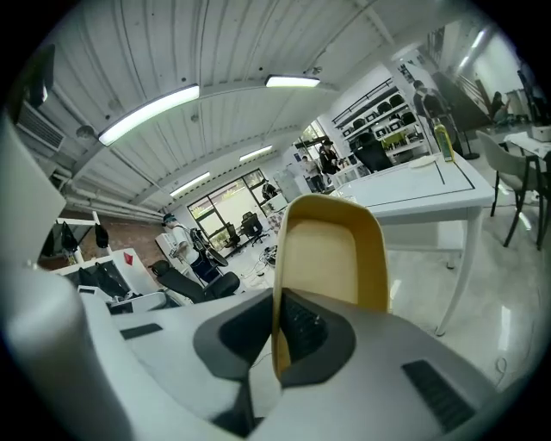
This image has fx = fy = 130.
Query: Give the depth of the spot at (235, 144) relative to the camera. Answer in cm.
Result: 330.1 centimeters
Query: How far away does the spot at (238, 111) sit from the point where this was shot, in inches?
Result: 84.5 inches
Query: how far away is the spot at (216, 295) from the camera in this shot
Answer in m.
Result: 1.134 meters
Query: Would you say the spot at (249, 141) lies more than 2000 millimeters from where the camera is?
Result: Yes
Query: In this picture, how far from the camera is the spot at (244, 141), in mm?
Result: 3409 millimeters
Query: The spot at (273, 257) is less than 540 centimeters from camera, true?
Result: Yes
